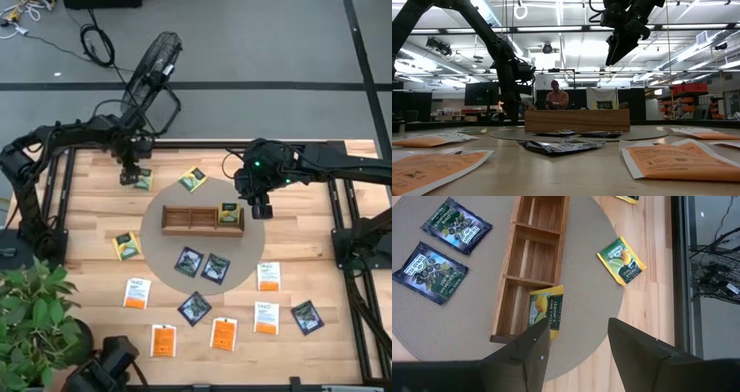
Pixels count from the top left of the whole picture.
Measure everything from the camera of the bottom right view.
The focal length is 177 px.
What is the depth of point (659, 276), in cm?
34.4
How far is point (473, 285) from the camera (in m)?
0.26
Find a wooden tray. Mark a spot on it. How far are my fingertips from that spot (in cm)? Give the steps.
Where the fingertips would meet: pixel (582, 324), depth ≈ 10.9 cm
Wooden tray: pixel (530, 267), depth ≈ 28.1 cm
Forward = object depth − fingertip depth = 28.1 − 10.9 = 17.2 cm
Right of the fingertips ≈ -6.5 cm
Down from the fingertips ≈ -6.2 cm
Total distance = √(forward² + right² + down²) = √(17.2² + (-6.5)² + (-6.2)²) = 19.4 cm
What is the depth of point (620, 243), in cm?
32.8
